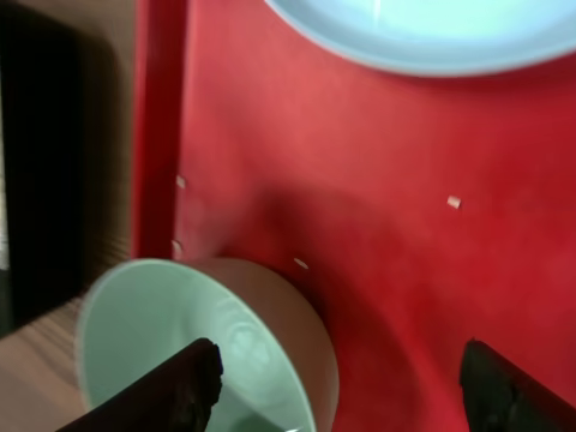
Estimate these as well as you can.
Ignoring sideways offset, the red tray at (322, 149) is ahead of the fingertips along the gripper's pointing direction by 8.3 cm.
